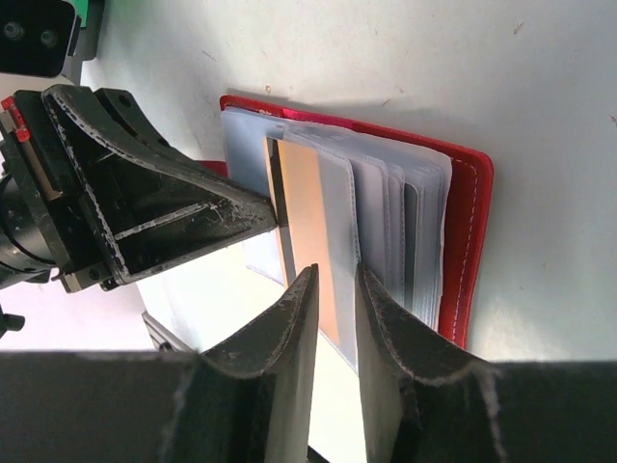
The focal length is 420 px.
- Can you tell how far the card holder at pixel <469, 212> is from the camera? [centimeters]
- It's about 12.1 centimetres away.
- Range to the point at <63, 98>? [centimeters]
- About 19.8 centimetres.
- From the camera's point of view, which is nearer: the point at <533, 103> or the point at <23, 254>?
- The closer one is the point at <533, 103>.
